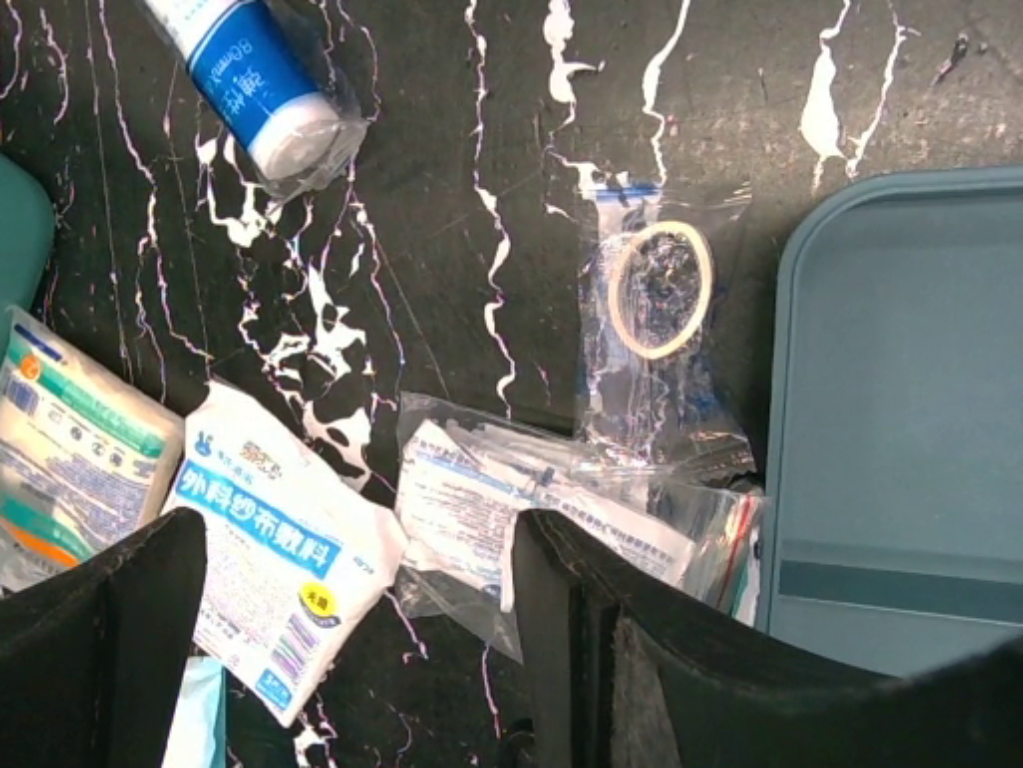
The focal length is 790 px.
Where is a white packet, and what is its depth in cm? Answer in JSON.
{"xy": [304, 555], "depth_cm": 27.0}
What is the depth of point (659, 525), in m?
0.23
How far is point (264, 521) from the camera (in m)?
0.28
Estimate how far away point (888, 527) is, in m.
0.22
